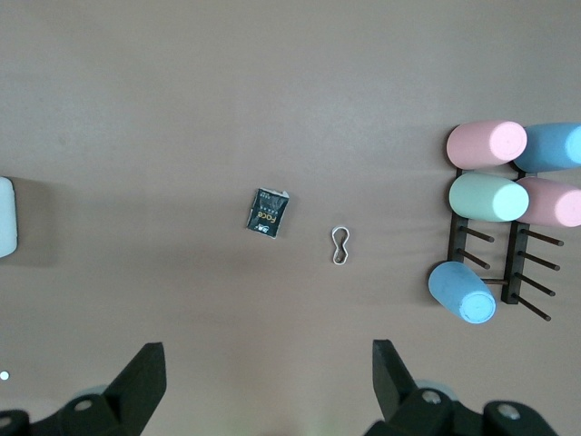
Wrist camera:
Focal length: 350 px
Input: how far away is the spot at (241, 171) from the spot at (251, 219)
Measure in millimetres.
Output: 86 millimetres
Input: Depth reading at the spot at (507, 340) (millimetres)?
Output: 661 millimetres
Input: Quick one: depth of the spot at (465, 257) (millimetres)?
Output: 635 millimetres
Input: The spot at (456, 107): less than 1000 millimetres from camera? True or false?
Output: true
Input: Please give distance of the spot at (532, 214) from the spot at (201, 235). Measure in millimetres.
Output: 547 millimetres
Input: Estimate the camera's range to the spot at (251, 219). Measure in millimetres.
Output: 616 millimetres
